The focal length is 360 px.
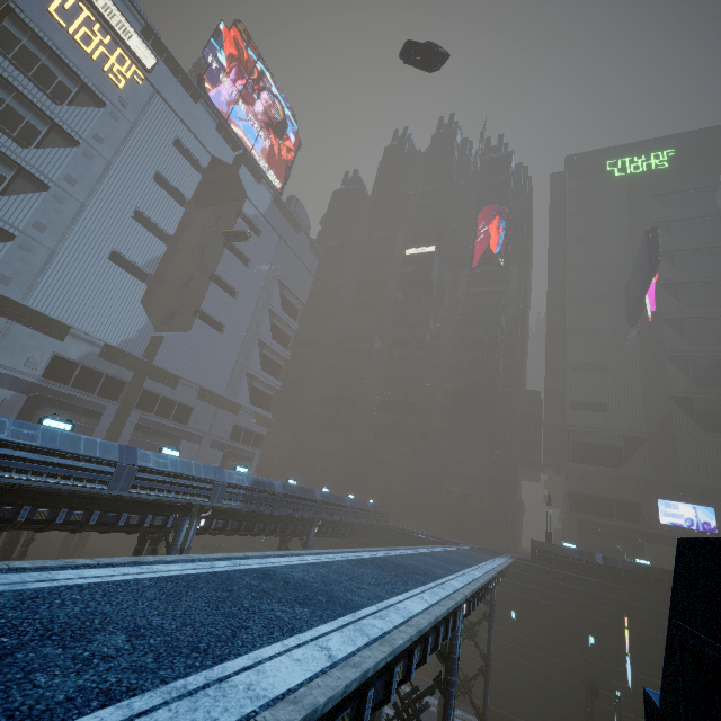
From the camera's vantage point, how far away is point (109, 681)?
10.2ft

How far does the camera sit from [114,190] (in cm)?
3988

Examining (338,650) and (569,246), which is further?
(569,246)

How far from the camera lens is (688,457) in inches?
1768

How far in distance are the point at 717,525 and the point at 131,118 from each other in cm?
8153

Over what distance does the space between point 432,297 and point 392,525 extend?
4085 centimetres

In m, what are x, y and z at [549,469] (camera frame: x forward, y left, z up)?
(53.72, -28.12, -16.20)

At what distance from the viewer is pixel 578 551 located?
113 ft

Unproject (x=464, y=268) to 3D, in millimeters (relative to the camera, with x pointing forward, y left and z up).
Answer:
(70125, -20271, 17860)

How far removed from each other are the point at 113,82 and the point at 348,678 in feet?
184

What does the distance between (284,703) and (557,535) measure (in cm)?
9134

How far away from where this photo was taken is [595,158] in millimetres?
68438

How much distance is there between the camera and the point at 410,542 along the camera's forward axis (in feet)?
131

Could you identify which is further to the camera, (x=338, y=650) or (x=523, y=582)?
(x=523, y=582)

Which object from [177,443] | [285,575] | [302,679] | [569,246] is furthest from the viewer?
[569,246]

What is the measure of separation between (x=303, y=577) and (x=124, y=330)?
4261 centimetres

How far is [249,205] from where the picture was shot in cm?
5791

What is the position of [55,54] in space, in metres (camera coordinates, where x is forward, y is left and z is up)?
(35.09, 29.67, 29.77)

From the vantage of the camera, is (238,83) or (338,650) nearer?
(338,650)

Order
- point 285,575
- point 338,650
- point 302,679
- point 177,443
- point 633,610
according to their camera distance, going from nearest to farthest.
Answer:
point 302,679 → point 338,650 → point 285,575 → point 633,610 → point 177,443

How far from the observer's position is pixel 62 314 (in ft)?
118

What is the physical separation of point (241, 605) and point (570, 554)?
38.8 meters

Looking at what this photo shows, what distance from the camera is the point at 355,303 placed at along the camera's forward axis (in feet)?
251
